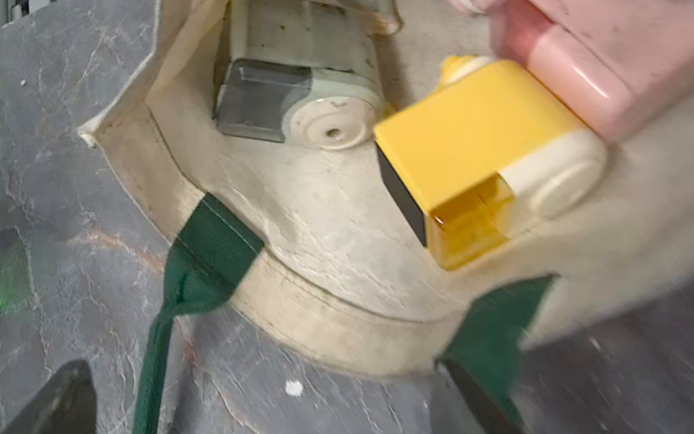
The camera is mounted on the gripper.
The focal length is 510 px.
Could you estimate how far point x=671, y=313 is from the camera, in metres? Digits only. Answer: 0.253
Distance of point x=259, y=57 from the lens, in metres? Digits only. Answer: 0.234
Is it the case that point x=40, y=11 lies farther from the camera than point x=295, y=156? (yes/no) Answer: yes
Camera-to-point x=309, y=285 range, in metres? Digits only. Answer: 0.267
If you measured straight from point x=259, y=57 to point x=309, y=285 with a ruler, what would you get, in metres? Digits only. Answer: 0.108
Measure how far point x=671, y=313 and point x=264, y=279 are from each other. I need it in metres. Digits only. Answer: 0.177
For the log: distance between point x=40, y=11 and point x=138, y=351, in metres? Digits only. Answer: 0.298
